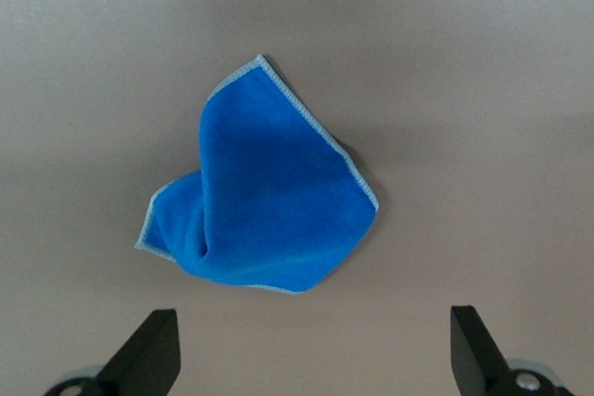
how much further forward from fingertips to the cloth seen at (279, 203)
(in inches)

Approx. 6.6 in.

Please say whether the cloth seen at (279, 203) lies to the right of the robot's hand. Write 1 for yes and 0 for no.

0

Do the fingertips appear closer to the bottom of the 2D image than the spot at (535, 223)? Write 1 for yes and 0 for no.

1.

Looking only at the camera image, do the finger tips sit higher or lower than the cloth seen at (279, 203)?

Lower.

